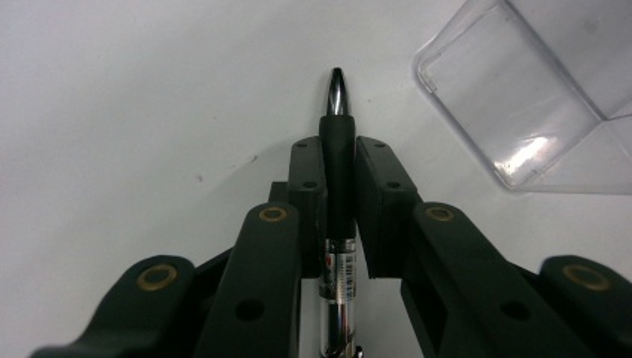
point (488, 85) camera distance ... 11 centimeters
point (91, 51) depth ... 11 centimeters
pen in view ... Yep
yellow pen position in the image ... Can't see any yellow pen
